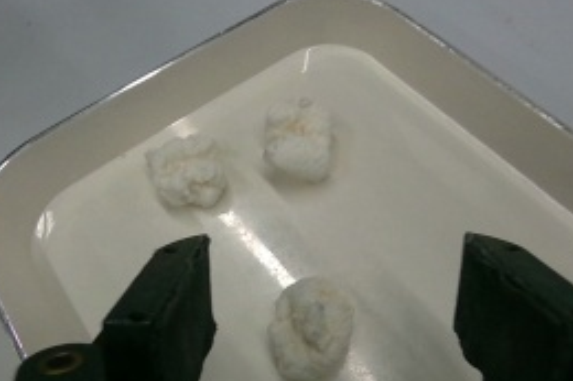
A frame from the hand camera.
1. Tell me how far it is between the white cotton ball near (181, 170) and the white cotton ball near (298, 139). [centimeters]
3.5
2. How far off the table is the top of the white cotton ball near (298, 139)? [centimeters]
1.7
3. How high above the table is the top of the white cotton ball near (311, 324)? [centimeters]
1.7
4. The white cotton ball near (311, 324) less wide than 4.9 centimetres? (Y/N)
Y.
